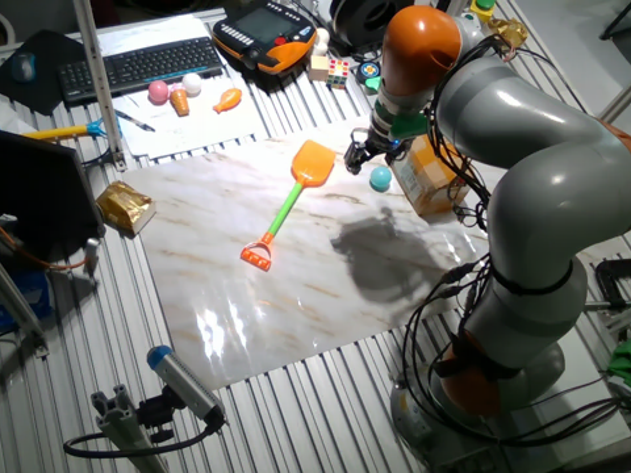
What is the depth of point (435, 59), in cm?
96.2
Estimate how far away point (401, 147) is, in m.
1.31
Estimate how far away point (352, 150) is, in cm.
124.2
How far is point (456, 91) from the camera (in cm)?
86.6
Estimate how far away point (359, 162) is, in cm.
127.6
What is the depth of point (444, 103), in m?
0.88
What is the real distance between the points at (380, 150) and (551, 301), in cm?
53.9
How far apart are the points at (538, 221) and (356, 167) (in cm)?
62.4
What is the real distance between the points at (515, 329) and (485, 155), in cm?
25.5
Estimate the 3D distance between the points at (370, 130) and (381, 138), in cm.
3.6
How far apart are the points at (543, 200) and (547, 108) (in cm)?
17.6
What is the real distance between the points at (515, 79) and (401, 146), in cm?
47.5
